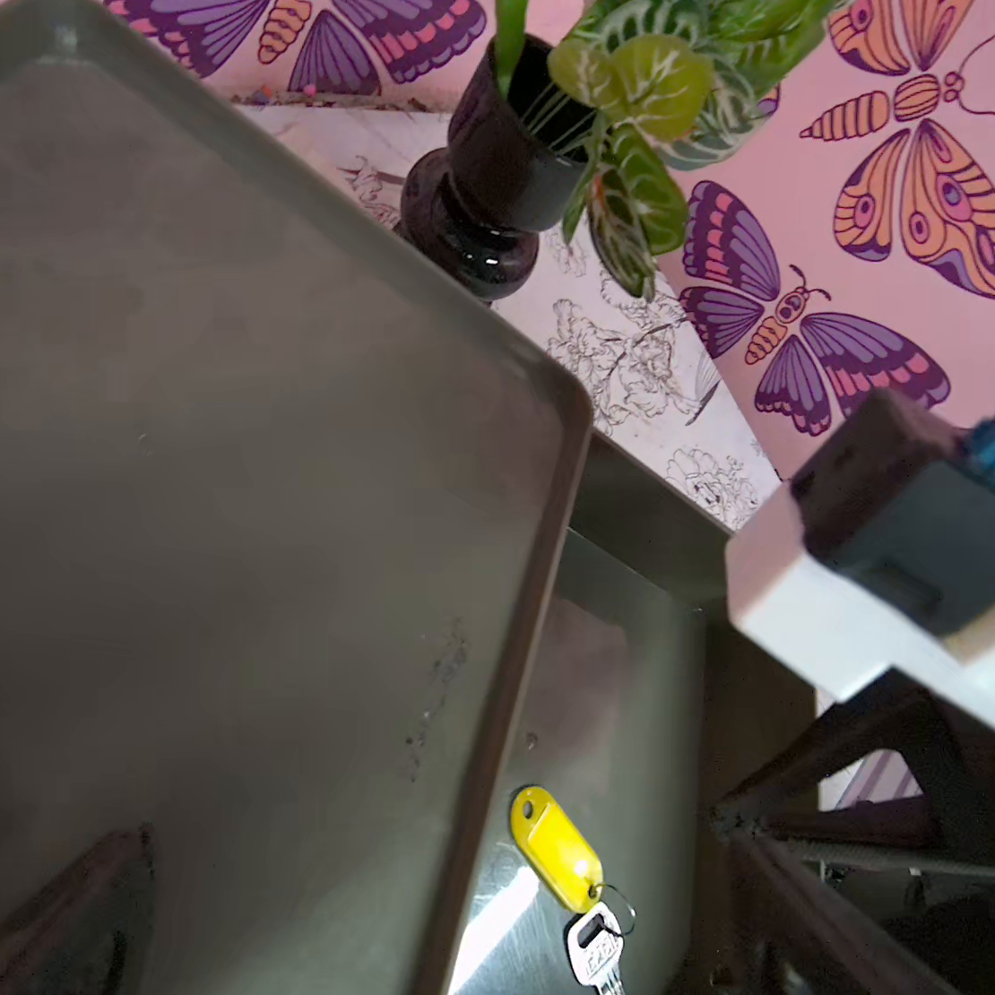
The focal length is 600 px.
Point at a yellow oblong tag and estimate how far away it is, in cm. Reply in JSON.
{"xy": [564, 860], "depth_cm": 22.4}
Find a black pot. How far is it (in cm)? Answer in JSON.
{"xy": [486, 192], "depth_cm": 36.1}
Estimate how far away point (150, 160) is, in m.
0.17
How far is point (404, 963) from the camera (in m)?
0.13
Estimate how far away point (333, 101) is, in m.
0.54
